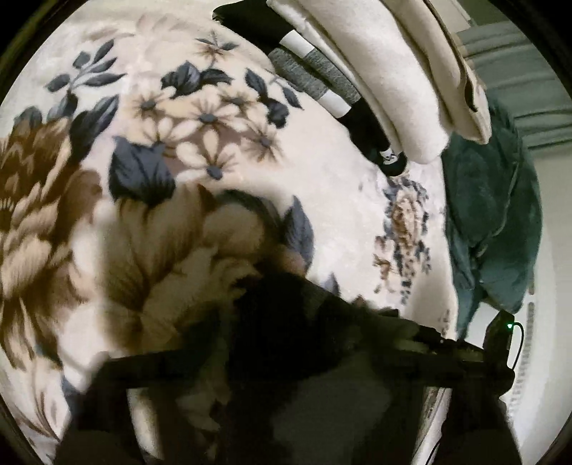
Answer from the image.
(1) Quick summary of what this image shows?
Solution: A wrist or gripper camera looks over a floral-print fabric with folded cloths at the top, dark green fabric at the right, and blurry dark gripper parts near the bottom.
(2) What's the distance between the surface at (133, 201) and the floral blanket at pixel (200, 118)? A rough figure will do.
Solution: 0.07 meters
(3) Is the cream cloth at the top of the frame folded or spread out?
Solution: folded
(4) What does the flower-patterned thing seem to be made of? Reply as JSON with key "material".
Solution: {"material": "fabric"}
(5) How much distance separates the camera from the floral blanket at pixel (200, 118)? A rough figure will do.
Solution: 0.12 meters
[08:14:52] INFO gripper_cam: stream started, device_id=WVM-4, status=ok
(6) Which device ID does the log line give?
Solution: The device ID in the log is WVM-4.
